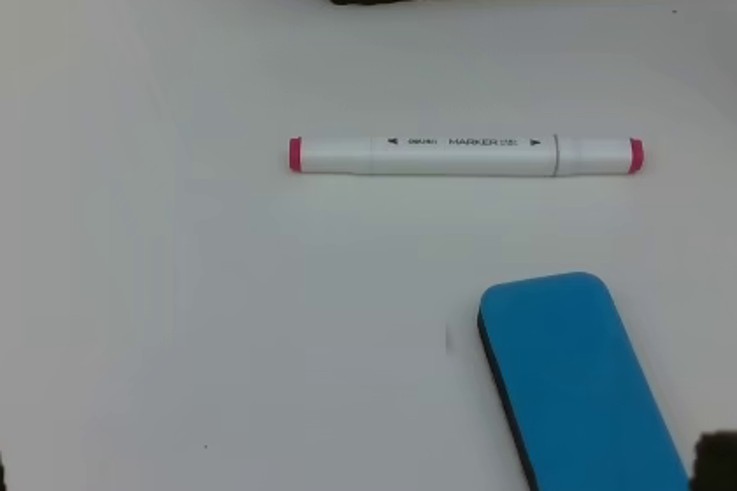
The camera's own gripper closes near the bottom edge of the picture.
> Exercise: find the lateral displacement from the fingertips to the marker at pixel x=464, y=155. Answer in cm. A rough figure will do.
6cm to the right
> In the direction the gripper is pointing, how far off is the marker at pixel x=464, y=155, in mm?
321mm
